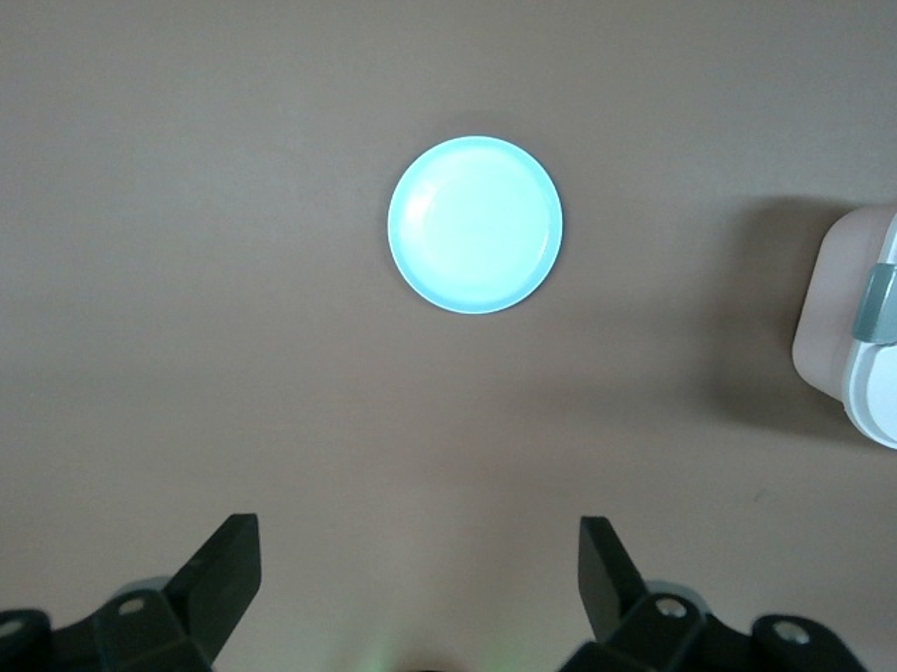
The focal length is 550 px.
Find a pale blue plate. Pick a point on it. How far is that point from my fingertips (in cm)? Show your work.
Where the fingertips would meet: pixel (418, 547), depth ≈ 16.4 cm
Pale blue plate: pixel (475, 224), depth ≈ 58.3 cm
Forward = object depth - fingertip depth = 58.3 - 16.4 = 41.9 cm
Right of the fingertips ≈ 3.5 cm
Down from the fingertips ≈ -18.8 cm
Distance = sqrt(forward^2 + right^2 + down^2) = sqrt(41.9^2 + 3.5^2 + (-18.8)^2) = 46.1 cm
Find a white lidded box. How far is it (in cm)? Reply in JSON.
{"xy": [857, 322], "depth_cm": 45.0}
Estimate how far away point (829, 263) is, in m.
0.539
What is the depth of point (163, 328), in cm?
63.3
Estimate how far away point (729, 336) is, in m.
0.600
